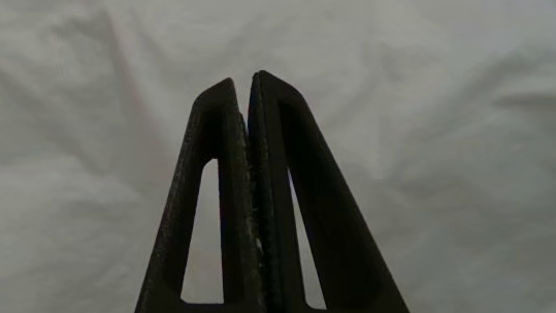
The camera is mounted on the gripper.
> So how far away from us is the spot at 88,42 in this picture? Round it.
I'd say 40 cm.
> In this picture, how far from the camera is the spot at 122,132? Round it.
That's 42 cm.
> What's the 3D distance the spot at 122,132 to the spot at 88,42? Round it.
Estimated: 6 cm.
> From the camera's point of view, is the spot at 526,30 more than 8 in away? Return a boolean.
true
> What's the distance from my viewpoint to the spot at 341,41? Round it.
41 cm.
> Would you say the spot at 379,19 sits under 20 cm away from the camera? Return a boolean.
false
